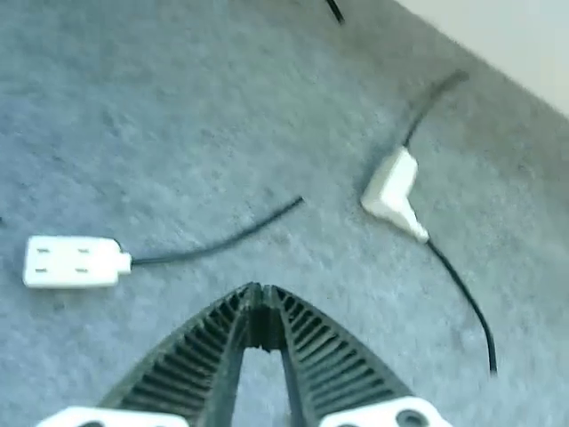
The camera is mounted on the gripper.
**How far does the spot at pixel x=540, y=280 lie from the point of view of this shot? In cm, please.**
I'd estimate 36 centimetres.

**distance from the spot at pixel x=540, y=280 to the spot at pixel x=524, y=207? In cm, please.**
Looks like 7 centimetres.

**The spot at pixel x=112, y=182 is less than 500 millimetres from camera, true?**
yep

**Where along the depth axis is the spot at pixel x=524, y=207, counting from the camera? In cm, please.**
About 37 centimetres.

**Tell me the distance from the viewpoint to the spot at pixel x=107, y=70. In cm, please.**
Maybe 29 centimetres.

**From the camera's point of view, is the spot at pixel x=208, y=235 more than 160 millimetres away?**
yep

